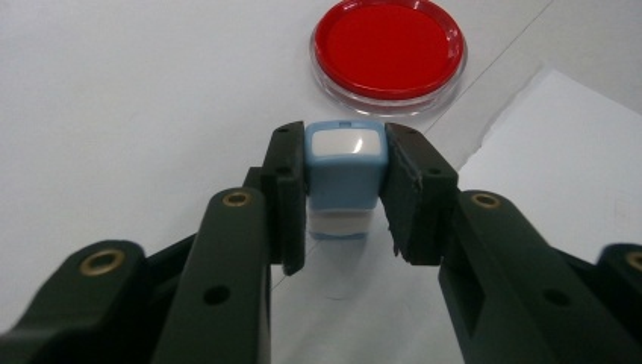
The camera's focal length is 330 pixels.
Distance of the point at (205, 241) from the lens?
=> approximately 0.063 m
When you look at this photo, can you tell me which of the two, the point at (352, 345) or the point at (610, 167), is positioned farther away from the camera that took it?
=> the point at (610, 167)
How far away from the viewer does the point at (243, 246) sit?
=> approximately 0.062 m
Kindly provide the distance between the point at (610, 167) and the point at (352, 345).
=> approximately 0.135 m
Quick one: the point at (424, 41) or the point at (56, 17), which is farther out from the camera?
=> the point at (56, 17)
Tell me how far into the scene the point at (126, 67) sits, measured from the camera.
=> approximately 0.179 m
